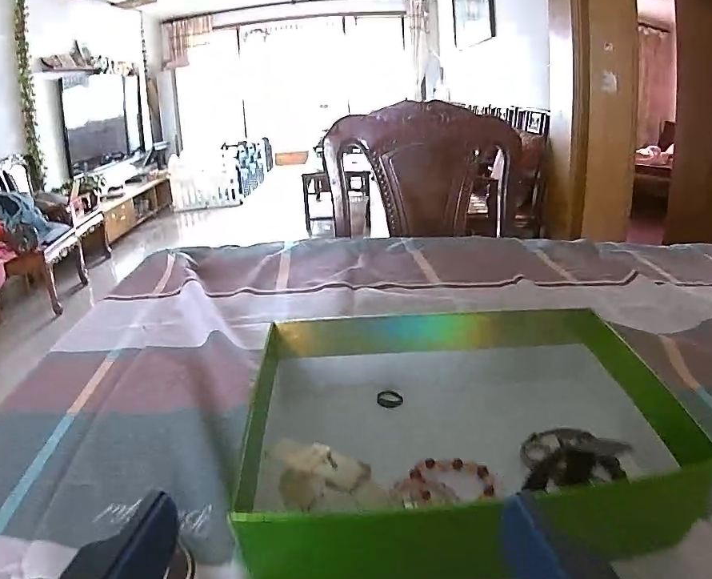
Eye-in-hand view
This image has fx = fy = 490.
The camera is separated from the surface at <258, 383> by 0.313 meters.
From the look of it, the surface at <485, 417> is 0.380 meters from the camera.
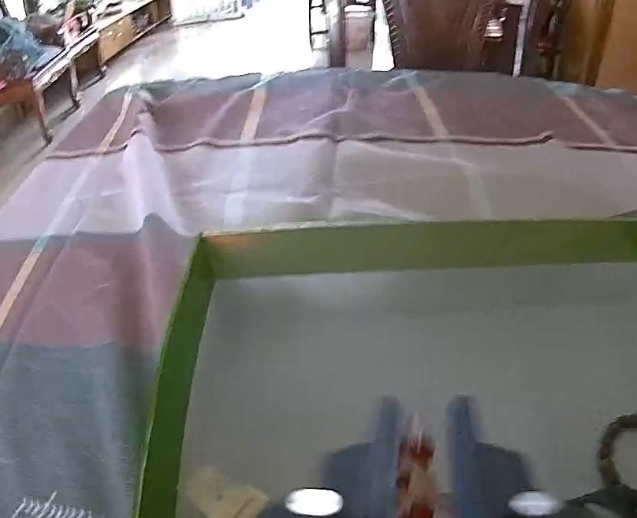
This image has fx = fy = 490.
The camera is separated from the surface at <143, 309> by 0.326 meters.
From the look of it, the surface at <493, 131> is 0.496 meters from the camera.
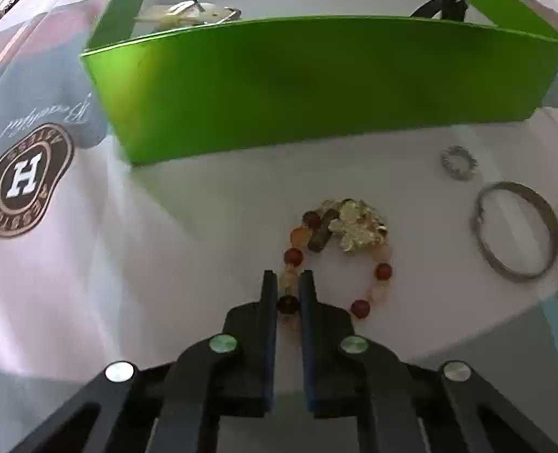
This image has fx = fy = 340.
The camera is separated from the surface at <231, 237> by 0.148 meters.
From the look of it, the surface at <349, 275> is 0.140 meters from the camera.
